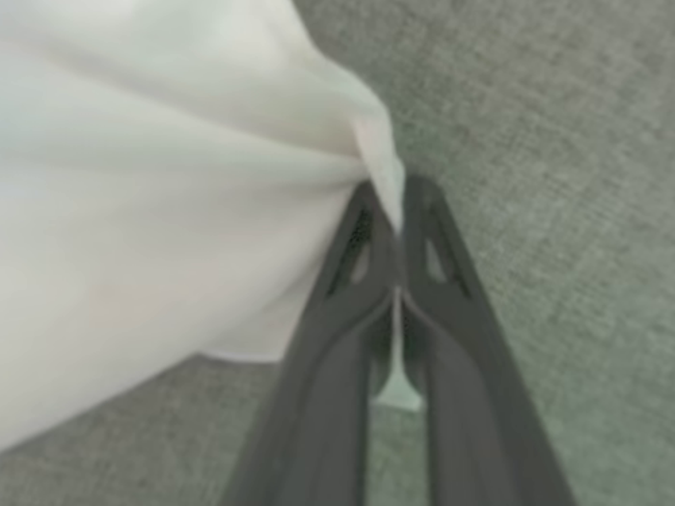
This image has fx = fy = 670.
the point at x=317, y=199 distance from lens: 0.089 m
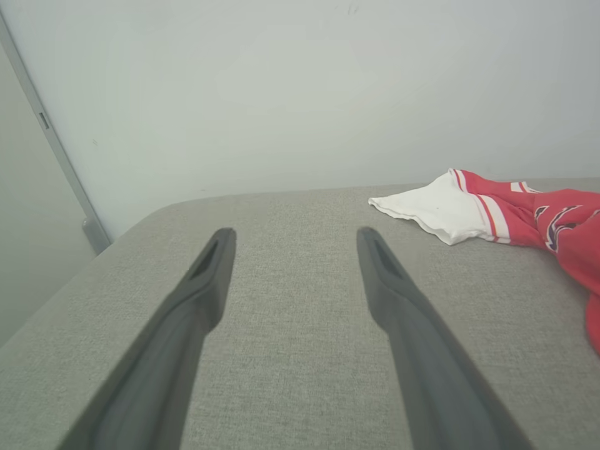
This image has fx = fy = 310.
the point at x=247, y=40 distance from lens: 0.569 m
